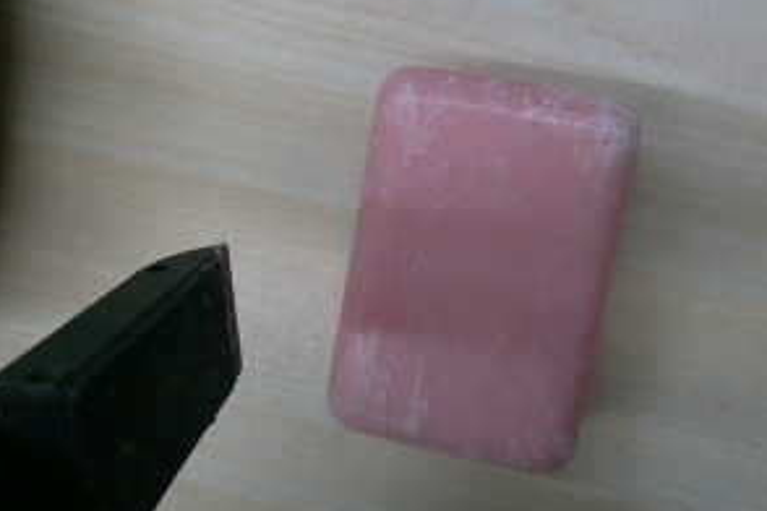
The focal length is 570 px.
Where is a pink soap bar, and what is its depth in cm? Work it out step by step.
Position in the image: (502, 157)
Edge pixels: (442, 450), (515, 82)
Span in the image = √((515 − 442)² + (450 − 82)²) = 375 px
Actual span ≈ 7.4 cm
Depth = focal length × actual span / span in the image = 570 × 7.4 / 375 = 11.2 cm
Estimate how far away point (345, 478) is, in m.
0.148
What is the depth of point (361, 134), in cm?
14.3
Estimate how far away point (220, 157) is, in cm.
14.8
